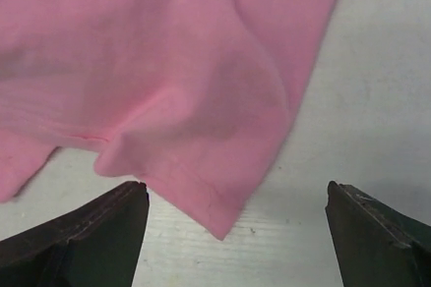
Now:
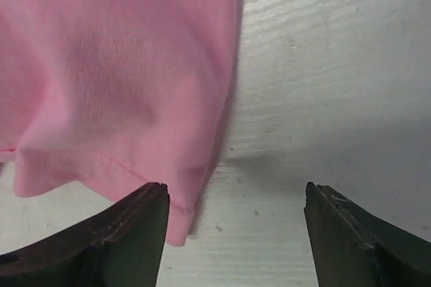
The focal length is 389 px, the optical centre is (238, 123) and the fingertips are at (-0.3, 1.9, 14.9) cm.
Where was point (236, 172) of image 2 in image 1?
[279, 187]
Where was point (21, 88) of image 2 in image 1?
[141, 87]
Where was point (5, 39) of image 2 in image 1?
[158, 48]
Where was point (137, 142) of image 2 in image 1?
[208, 150]
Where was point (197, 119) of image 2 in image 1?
[267, 139]
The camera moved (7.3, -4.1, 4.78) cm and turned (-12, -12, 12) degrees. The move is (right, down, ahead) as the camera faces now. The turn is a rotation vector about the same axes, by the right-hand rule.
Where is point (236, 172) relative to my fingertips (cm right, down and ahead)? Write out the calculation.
Match in image 1: (279, 187)
Lens distortion: small
Corrected for the turn = (279, 187) rotated by (12, 12, -12) degrees = (368, 87)
Disparity in x = 368 - 236 = 132 px
Pixels from centre = 368 - 238 = 130 px
Depth = (focal length * move right - pixels from centre * move ahead) / disparity = (389 * 7.3 - 130 * 4.78) / 132 = (2839.7 - 621.4) / 132 = 2218.3 / 132 = 16.8 cm
Right of the camera = (x - centre x) * depth / focal length = (236 - 238) * 16.8 / 389 = -0.1 cm
Down from the camera = (y - centre y) * depth / focal length = (172 - 123) * 16.8 / 389 = 2.1 cm
Offset = (right, down, depth) - fingertips = (-0.1, 2.1, 16.8) - (-0.3, 1.9, 14.9) = (0.2, 0.2, 1.9) cm
Between the fingers? maybe
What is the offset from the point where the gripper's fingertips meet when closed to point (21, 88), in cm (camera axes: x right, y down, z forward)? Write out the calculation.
Match in image 1: (141, 87)
Lens distortion: small
Corrected for the turn = (141, 87) rotated by (12, 12, -12) degrees = (208, 18)
Disparity in x = 208 - 21 = 187 px
Pixels from centre = 208 - 238 = -30 px
Depth = (focal length * move right - pixels from centre * move ahead) / disparity = (389 * 7.3 - (-30) * 4.78) / 187 = (2839.7 - (-143.4)) / 187 = 2983.1 / 187 = 16.0 cm
Right of the camera = (x - centre x) * depth / focal length = (21 - 238) * 16.0 / 389 = -8.9 cm
Down from the camera = (y - centre y) * depth / focal length = (88 - 123) * 16.0 / 389 = -1.4 cm
Offset = (right, down, depth) - fingertips = (-8.9, -1.4, 16.0) - (-0.3, 1.9, 14.9) = (-8.6, -3.3, 1.1) cm
Between the fingers? no
